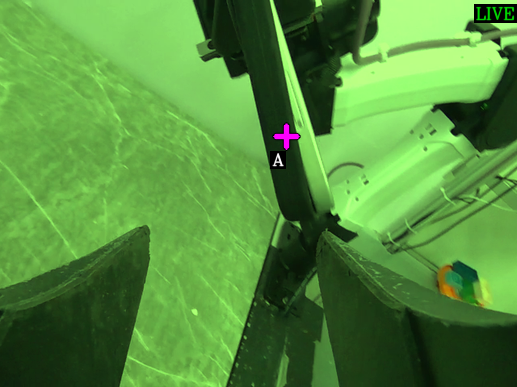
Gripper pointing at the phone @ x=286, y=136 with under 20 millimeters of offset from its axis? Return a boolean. False
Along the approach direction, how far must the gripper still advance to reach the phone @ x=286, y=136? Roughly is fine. 12 millimeters
